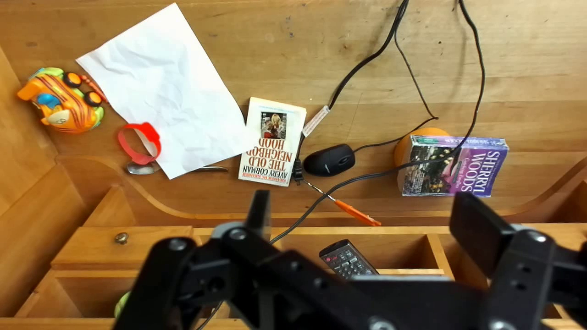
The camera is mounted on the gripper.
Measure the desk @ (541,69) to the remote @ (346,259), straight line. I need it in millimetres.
The desk @ (541,69) and the remote @ (346,259) are 461 mm apart.
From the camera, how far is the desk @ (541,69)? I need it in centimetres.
The desk @ (541,69) lies at roughly 56.8 cm from the camera.
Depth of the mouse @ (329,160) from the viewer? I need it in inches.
From the viewpoint of this photo, the mouse @ (329,160) is 26.1 in away.
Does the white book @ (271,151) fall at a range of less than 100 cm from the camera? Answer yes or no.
yes
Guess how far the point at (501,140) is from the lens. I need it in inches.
Seen from the camera, the point at (501,140) lies at a depth of 23.0 in.
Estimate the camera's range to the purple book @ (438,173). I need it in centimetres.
The depth of the purple book @ (438,173) is 60.2 cm.
